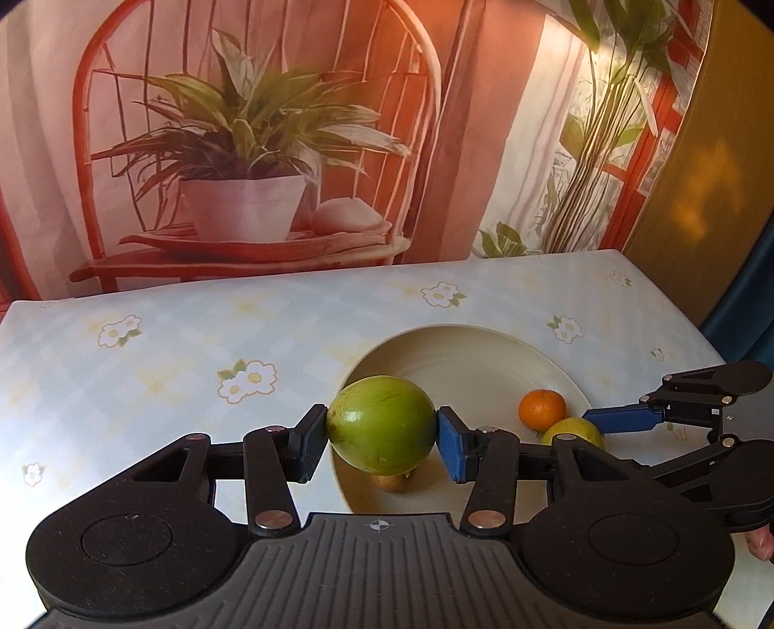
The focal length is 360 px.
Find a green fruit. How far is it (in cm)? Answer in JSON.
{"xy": [382, 426], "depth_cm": 12.9}
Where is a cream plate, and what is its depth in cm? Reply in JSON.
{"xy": [479, 372], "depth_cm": 27.5}
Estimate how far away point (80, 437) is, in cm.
18.6
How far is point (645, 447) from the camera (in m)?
0.245
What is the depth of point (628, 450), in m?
0.243
